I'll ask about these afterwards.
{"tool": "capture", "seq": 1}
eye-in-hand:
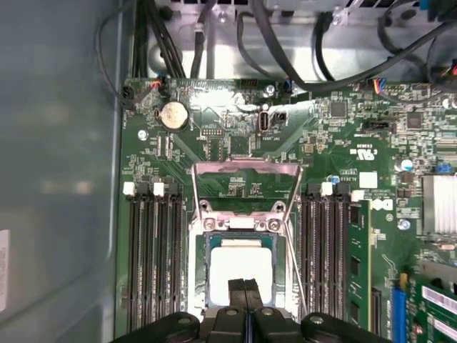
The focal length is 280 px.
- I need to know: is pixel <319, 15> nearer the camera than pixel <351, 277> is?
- nope
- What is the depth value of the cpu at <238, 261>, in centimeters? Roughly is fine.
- 20 cm
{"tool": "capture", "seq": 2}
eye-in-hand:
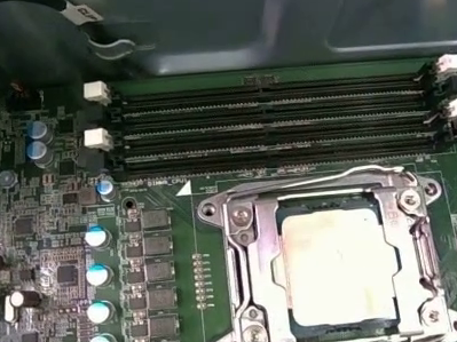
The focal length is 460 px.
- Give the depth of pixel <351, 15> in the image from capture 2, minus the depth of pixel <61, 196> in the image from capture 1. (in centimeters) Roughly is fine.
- 4 cm
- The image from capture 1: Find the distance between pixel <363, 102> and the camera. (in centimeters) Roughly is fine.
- 21 cm
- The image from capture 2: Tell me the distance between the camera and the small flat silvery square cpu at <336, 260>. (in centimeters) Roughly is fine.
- 17 cm
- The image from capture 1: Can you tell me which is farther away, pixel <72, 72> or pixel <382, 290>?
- pixel <382, 290>
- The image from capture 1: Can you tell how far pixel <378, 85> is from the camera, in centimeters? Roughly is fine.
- 19 cm
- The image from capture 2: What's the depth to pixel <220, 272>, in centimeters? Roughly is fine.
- 18 cm
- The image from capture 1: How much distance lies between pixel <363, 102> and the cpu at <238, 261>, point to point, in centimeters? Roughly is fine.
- 15 cm
